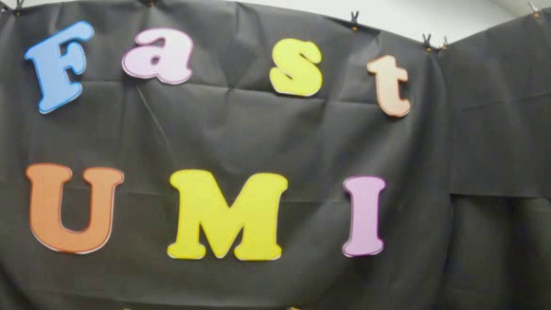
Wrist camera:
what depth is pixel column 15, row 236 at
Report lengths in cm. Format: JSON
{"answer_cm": 73.8}
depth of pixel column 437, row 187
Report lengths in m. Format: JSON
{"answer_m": 1.115}
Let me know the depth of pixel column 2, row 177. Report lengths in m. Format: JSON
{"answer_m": 0.786}
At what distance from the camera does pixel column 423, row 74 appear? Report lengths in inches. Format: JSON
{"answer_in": 50.6}
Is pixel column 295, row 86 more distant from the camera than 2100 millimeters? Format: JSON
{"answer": false}
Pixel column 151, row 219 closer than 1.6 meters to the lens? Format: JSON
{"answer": true}
